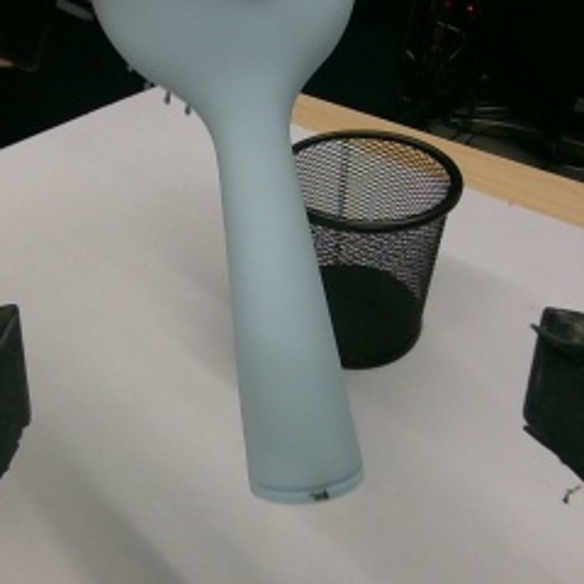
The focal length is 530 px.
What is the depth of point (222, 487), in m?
0.24
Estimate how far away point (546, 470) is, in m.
0.24
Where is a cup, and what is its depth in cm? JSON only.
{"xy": [380, 183], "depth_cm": 29.4}
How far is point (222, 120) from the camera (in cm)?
13.3
